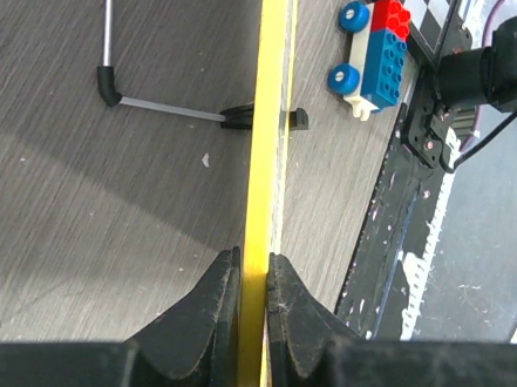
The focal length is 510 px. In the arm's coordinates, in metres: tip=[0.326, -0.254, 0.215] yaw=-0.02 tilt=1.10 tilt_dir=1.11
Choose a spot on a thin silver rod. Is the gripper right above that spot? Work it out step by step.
Thin silver rod: at (128, 101)
Going straight down, the gripper lands at: (40, 249)
Offset right in the picture ≈ 0.052 m
Offset up in the picture ≈ 0.097 m
Picture right, in the arm's axes = (cos(yaw), sin(yaw)) = (cos(-0.02), sin(-0.02)) = (1.000, -0.020)
Picture up, in the arm's axes = (-sin(yaw), cos(yaw)) = (0.020, 1.000)
Move = offset right × picture right + offset up × picture up = 0.052 × (1.000, -0.020) + 0.097 × (0.020, 1.000) = (0.054, 0.096) m
Goal = tip + move = (0.326, -0.254) + (0.054, 0.096) = (0.380, -0.158) m
Distance to move = √(0.054² + 0.096²) = 0.110 m
Lined up (within 0.02 m)? 0.110 ≥ 0.02, so no
